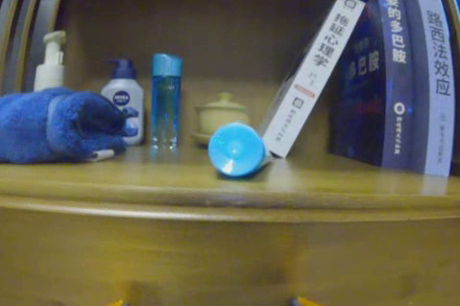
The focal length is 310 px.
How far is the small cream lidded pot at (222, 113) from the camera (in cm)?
39.5
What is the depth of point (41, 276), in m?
0.137
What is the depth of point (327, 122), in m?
0.476
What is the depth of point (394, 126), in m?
0.282
